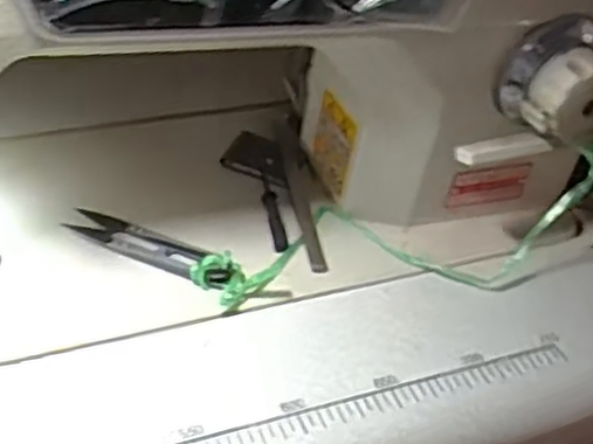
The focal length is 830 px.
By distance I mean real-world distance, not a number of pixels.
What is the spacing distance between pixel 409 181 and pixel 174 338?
16.1 centimetres

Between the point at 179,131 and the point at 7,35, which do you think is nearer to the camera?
the point at 7,35

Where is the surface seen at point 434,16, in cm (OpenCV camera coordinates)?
(6.3, -9.3, 37.9)

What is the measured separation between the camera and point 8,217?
44.8cm

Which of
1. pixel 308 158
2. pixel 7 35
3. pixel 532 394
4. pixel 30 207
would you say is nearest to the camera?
pixel 7 35

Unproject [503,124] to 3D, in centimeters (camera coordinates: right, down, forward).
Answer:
(11.0, -5.2, 44.6)

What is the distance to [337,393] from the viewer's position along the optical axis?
0.393 meters

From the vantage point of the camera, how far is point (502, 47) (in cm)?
42.3

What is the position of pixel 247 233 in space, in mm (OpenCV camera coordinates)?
(-28, 6, 468)

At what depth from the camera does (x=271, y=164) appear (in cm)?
50.5

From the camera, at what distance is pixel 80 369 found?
38.8cm

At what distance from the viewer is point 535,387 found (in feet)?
1.346

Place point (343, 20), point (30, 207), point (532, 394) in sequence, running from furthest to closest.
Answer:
point (30, 207) > point (532, 394) > point (343, 20)

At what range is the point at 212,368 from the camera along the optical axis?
0.395m

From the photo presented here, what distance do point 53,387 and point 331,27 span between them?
209 millimetres

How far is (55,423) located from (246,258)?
5.41 inches

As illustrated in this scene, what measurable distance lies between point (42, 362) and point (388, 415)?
0.166 m

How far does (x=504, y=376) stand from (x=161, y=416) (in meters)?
0.169

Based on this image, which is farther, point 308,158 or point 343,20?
point 308,158

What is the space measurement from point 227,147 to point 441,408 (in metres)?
0.213

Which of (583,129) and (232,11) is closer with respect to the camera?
(232,11)

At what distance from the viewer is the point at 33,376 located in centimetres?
38.2

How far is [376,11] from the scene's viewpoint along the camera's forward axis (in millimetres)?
370
